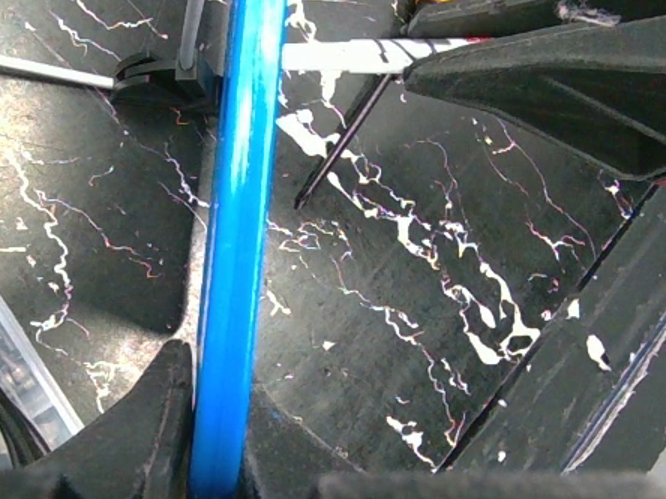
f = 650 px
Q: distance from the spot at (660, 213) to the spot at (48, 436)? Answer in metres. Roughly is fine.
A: Measured point to point, the spot at (660, 213) and the spot at (48, 436) are 0.38 m apart.
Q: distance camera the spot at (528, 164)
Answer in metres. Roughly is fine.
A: The spot at (528, 164) sits 0.39 m from the camera.
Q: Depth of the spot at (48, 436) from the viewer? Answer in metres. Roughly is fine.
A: Along the camera's viewing axis, the spot at (48, 436) is 0.24 m out.
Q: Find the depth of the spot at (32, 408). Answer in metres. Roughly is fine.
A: Measured from the camera, the spot at (32, 408) is 0.23 m away.
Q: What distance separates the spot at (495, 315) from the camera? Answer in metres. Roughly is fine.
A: Seen from the camera, the spot at (495, 315) lies at a depth of 0.38 m.
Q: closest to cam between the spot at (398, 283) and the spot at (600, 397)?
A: Measured from the camera, the closer of the spot at (398, 283) and the spot at (600, 397) is the spot at (398, 283).
